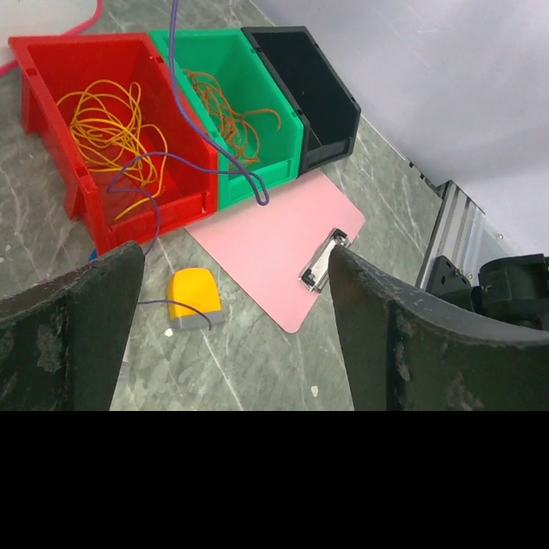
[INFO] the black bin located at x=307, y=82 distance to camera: 0.520 metres
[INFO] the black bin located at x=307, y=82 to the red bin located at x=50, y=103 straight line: 0.347 metres
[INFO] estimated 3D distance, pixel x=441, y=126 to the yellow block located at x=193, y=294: 0.532 metres
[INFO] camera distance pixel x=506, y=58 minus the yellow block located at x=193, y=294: 0.232 metres
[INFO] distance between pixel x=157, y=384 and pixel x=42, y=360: 0.251 metres
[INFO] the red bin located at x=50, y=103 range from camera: 0.261 metres
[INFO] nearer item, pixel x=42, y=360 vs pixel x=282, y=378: pixel x=42, y=360
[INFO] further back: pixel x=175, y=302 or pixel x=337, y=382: pixel x=337, y=382
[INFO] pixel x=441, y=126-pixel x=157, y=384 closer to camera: pixel x=157, y=384
